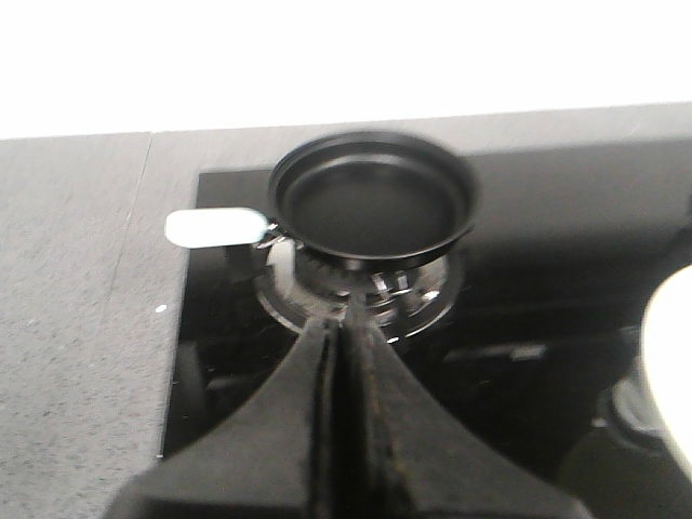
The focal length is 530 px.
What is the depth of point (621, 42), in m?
0.662
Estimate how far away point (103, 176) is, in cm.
57.0
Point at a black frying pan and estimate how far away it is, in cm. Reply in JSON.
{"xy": [375, 200], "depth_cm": 44.8}
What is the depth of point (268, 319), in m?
0.420
